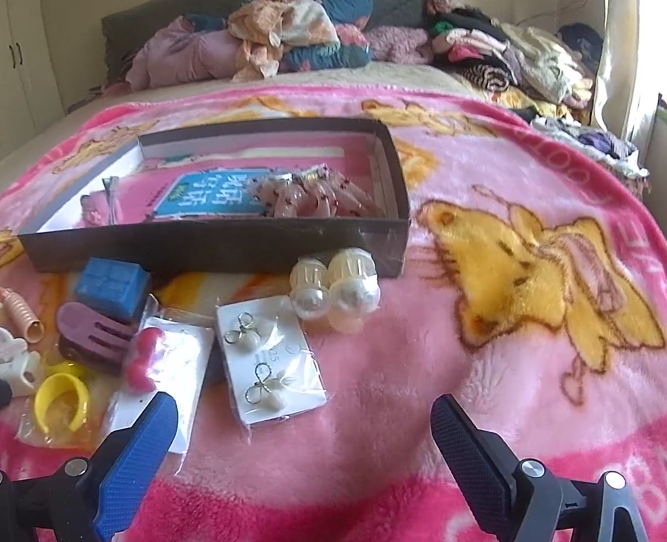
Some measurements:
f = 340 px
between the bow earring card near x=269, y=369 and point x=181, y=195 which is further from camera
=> Point x=181, y=195.
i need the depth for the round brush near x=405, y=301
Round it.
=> I don't see a round brush.
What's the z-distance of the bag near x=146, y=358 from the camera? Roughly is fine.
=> 133 mm.
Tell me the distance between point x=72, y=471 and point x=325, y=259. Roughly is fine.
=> 159 mm.
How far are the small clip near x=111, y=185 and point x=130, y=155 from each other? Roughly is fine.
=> 145 mm.
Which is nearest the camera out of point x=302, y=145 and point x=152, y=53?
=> Point x=302, y=145.
